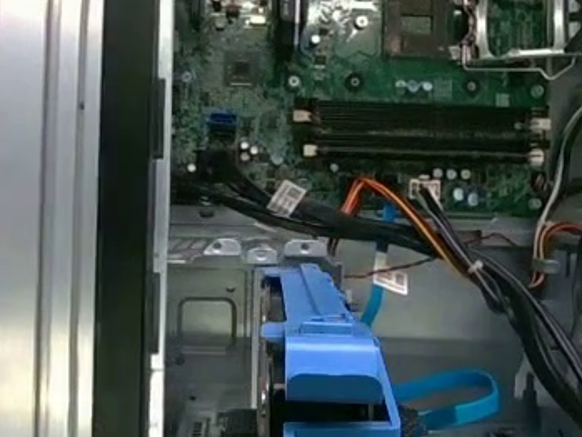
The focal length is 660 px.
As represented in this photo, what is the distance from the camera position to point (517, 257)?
0.433 m

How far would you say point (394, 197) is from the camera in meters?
0.375

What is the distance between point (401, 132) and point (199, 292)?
163 mm

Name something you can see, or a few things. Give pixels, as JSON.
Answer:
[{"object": "cables", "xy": [479, 264]}]

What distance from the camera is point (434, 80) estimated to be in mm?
418

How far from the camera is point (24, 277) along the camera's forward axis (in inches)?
16.62

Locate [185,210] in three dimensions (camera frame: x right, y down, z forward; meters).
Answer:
(-0.066, -0.005, 0.416)

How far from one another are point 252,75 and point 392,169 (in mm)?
104

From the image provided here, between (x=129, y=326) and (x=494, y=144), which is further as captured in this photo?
(x=494, y=144)

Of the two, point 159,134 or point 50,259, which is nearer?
point 159,134

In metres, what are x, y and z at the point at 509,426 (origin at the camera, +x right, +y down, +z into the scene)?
(0.144, 0.137, 0.447)

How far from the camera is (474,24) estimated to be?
1.346ft

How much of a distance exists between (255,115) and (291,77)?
0.106 feet

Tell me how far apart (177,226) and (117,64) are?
0.171 metres

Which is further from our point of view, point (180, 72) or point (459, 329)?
point (459, 329)

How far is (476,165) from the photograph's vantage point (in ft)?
1.367

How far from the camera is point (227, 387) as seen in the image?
0.430 m

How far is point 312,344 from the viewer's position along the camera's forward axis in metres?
0.131
